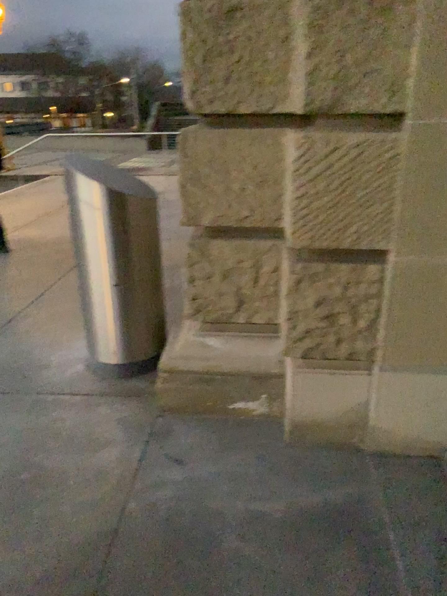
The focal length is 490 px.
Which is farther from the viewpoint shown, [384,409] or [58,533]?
[384,409]

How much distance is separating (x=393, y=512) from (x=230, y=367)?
99cm

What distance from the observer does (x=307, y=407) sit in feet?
7.61

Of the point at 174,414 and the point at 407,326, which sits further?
the point at 174,414

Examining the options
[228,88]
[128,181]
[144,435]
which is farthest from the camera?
[128,181]

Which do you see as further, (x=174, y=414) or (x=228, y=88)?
(x=174, y=414)

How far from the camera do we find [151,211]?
2787 mm

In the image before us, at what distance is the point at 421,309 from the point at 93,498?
5.16 feet

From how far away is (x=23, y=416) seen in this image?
8.62 feet

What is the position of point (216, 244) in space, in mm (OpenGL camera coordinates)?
(-29, 229, -2410)

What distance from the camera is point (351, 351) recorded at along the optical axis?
2160mm

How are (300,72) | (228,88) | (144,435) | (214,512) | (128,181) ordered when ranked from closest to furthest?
(300,72)
(214,512)
(228,88)
(144,435)
(128,181)

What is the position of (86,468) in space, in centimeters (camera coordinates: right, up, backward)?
(-62, -80, -224)

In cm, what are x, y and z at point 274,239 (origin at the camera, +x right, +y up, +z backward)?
(25, 25, -241)

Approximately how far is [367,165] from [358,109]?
0.21 m

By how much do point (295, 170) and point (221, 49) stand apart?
0.66 meters

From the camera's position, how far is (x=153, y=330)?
119 inches

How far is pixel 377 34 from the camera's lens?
5.71ft

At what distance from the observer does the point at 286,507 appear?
2012 millimetres

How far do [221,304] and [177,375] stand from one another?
433 millimetres

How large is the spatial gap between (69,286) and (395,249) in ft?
10.7

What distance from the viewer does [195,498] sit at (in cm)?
206

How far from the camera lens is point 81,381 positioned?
9.66 feet
